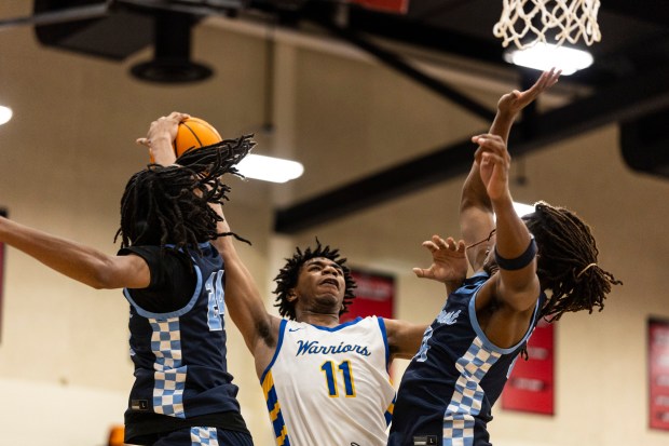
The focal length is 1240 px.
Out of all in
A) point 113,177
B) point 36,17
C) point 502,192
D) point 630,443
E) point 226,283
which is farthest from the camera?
point 630,443

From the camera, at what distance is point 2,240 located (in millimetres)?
4191

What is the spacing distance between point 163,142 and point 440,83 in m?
8.95

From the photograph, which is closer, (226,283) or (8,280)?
(226,283)

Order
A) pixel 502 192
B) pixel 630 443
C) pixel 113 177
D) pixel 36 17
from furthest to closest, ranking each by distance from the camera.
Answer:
pixel 630 443
pixel 113 177
pixel 36 17
pixel 502 192

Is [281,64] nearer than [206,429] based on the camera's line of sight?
No

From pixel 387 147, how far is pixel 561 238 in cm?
1141

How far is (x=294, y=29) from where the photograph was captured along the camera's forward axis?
51.9ft

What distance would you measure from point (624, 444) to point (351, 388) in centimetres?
1196

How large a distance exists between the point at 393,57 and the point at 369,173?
2586 mm

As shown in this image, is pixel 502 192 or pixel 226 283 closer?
pixel 502 192

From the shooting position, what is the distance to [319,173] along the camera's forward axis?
16172 mm

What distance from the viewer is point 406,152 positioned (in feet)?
55.1

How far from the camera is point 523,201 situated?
56.6ft

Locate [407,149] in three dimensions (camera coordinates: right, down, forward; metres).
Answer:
(0.99, -0.99, 16.81)

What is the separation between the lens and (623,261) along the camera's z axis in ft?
59.3

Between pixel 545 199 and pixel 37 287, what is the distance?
7.38 metres

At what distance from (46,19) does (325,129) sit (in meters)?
5.45

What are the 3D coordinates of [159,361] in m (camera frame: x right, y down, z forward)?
(-0.69, 0.54, 4.88)

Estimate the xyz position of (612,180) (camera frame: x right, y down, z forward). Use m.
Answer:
(4.09, -0.62, 18.27)

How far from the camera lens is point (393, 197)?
14.9 meters

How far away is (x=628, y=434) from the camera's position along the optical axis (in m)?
17.5

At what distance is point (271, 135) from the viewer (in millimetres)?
15656
